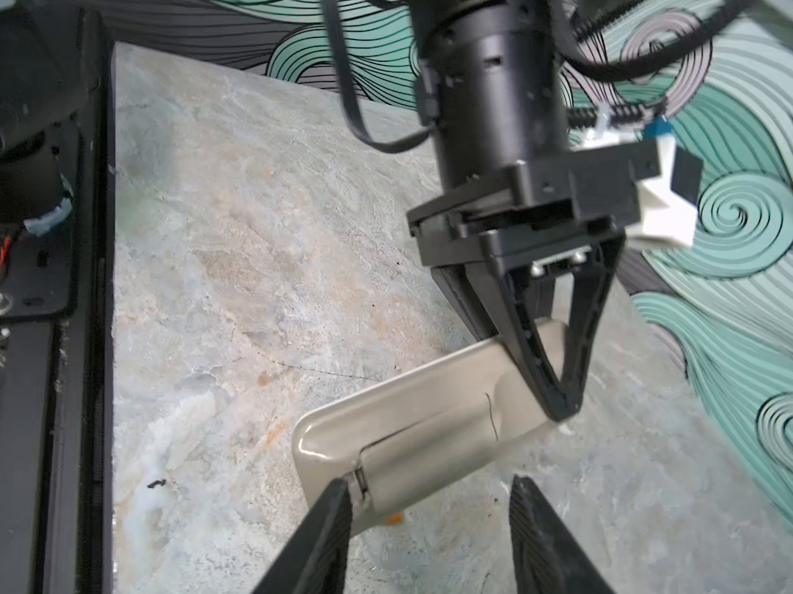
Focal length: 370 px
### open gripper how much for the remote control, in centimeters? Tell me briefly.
Just about 4.6 centimetres.

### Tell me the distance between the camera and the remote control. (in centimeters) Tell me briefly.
Approximately 14.9 centimetres.

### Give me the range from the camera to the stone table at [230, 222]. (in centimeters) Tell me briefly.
About 37.4 centimetres.

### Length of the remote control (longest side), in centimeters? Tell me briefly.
9.4 centimetres or so.

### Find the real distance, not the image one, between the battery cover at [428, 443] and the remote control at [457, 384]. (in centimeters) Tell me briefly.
Close to 2.4 centimetres.

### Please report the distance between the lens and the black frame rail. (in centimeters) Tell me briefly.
Looks like 25.6 centimetres.

